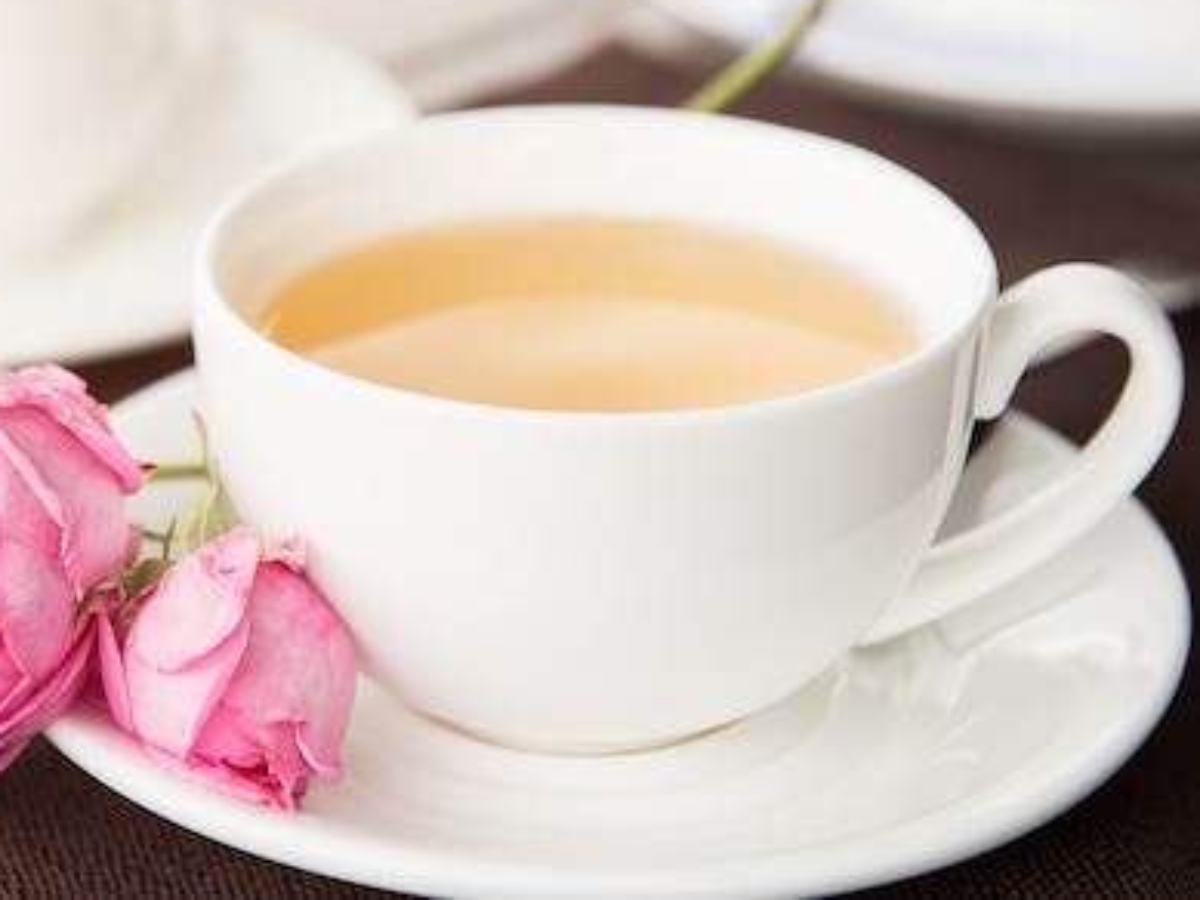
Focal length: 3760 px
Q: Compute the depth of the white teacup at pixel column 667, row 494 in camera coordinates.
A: Estimated at 42.3 centimeters.
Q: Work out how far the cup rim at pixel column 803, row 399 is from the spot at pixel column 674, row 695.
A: Just about 4.1 centimeters.
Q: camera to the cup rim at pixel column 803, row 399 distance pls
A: The depth is 42.3 centimeters.
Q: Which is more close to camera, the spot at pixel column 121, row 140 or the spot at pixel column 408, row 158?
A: Pretty sure it's the spot at pixel column 408, row 158.
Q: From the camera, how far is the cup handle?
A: It's roughly 46.1 centimeters from the lens.
